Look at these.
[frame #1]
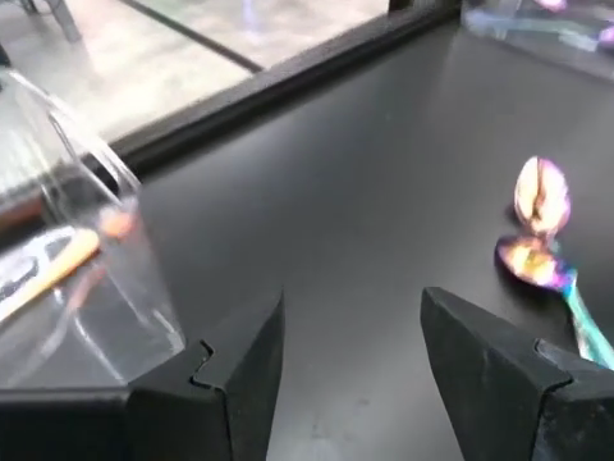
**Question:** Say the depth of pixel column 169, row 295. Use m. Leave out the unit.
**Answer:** 0.247

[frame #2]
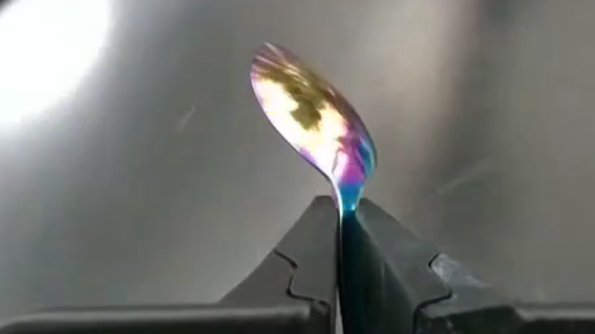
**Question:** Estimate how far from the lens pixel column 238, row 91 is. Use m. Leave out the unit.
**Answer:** 0.225

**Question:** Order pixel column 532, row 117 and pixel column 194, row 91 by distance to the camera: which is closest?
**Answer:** pixel column 532, row 117

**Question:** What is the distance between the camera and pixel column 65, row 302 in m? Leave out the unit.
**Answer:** 0.166

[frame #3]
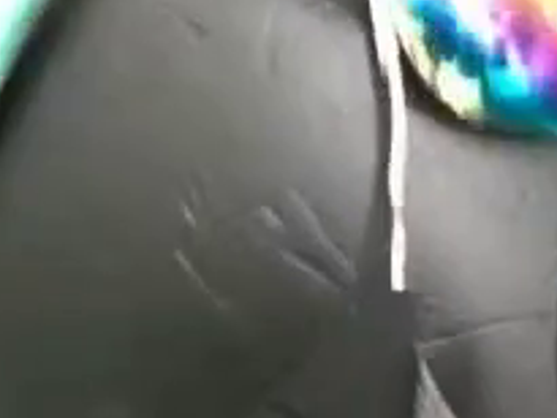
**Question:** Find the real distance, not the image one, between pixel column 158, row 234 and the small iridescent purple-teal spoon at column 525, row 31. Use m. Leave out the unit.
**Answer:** 0.071

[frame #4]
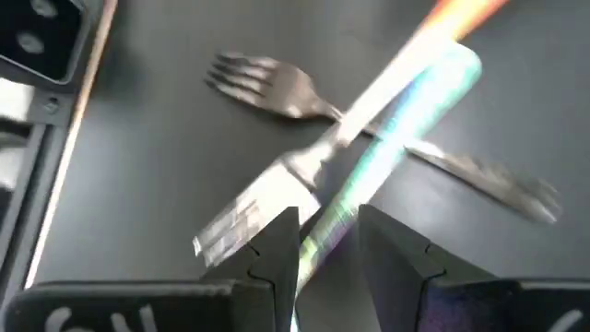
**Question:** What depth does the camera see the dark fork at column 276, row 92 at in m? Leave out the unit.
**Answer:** 0.152

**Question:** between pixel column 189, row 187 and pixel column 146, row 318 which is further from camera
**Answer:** pixel column 189, row 187

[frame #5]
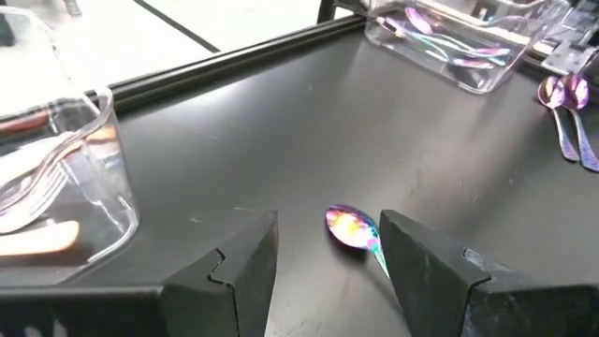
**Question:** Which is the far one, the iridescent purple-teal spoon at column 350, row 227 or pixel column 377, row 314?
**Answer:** iridescent purple-teal spoon at column 350, row 227

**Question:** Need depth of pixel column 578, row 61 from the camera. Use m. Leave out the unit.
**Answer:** 0.502

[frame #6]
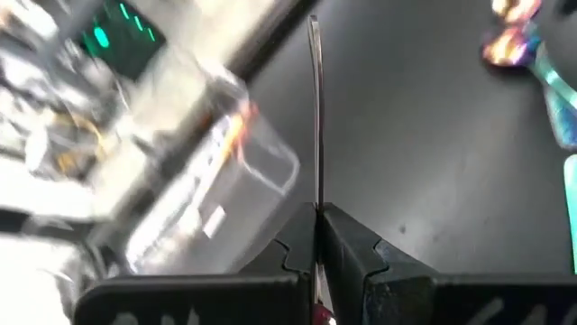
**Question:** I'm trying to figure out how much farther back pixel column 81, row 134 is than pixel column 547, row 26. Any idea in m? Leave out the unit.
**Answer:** 2.038

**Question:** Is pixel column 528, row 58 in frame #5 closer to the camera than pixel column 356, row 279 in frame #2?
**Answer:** No

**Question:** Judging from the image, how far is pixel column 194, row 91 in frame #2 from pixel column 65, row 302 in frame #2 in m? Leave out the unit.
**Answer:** 0.114

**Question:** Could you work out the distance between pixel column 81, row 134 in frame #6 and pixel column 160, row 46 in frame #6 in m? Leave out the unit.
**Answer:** 0.942

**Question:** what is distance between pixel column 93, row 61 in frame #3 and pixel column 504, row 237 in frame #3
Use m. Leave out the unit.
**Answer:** 0.078

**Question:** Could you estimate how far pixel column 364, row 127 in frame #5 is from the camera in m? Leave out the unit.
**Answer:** 0.345

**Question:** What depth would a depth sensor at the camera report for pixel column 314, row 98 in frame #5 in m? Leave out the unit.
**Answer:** 0.373

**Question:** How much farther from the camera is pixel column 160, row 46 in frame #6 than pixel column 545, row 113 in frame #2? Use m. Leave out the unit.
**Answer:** 1.984

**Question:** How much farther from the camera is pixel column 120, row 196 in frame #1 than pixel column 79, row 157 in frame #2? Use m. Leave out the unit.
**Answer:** 0.095

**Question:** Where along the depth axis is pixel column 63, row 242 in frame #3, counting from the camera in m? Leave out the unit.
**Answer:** 0.157

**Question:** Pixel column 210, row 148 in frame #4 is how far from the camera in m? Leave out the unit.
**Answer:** 0.152

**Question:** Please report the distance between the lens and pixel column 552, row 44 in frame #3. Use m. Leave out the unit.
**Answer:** 0.142

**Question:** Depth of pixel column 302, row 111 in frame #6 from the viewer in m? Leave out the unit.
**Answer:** 0.345

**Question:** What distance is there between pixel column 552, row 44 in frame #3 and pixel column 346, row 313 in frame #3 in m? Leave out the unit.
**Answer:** 0.057

